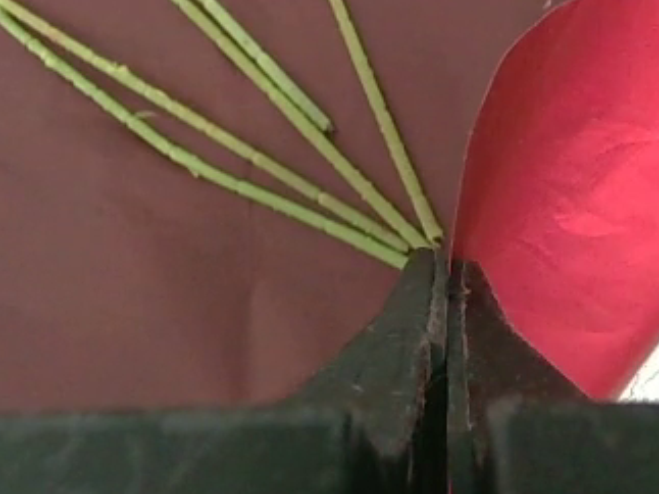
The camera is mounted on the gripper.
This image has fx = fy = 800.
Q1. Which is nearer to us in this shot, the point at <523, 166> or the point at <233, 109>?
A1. point at <523, 166>

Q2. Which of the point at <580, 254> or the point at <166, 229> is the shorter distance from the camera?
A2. point at <580, 254>

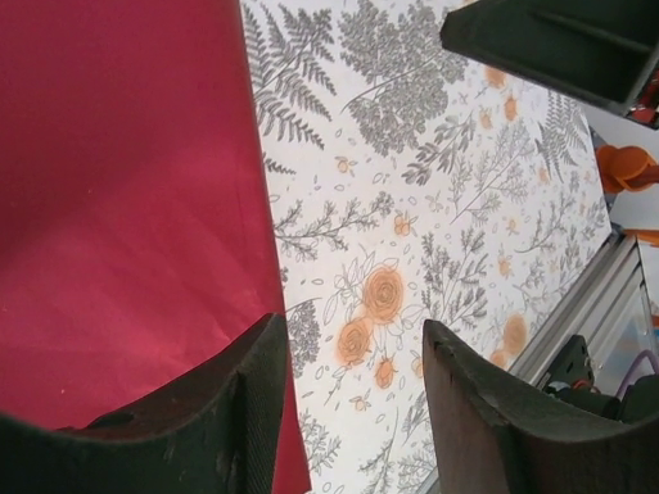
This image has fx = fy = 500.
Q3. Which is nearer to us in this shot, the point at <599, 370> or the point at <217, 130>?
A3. point at <217, 130>

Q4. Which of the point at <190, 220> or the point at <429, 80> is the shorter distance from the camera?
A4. point at <190, 220>

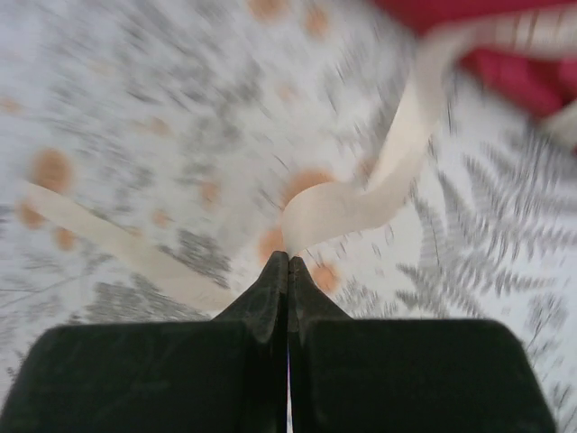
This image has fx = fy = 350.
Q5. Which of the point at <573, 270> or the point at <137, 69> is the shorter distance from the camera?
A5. point at <573, 270>

